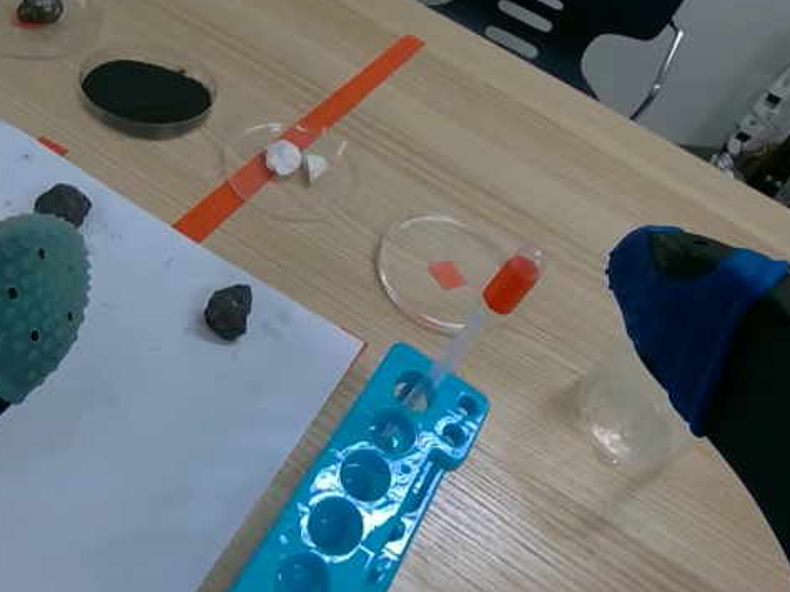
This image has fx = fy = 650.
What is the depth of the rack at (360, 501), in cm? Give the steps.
Physical size ≈ 4.7 cm
Opposite edges: (300, 484), (405, 554)
Size in the image = sqrt((405 - 300)^2 + (554 - 484)^2) = 126 px
Distance from the camera = focal length * physical size / size in the image = 650 * 4.7 / 126 = 24.2 cm
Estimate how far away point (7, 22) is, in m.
0.449
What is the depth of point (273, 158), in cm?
42.6
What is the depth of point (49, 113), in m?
0.407
